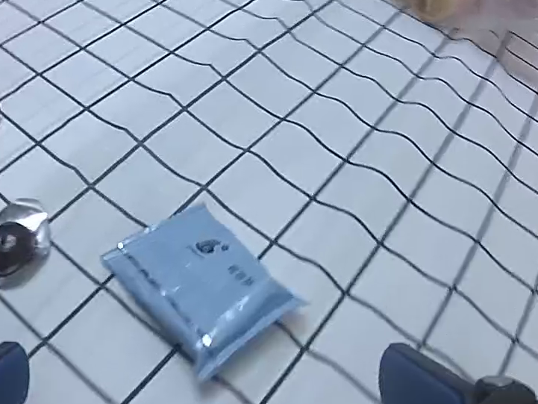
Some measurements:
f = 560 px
required jaw opening for the light blue sachet located at <204, 290> - 6 cm
the light blue sachet located at <204, 290> z-depth - 24 cm
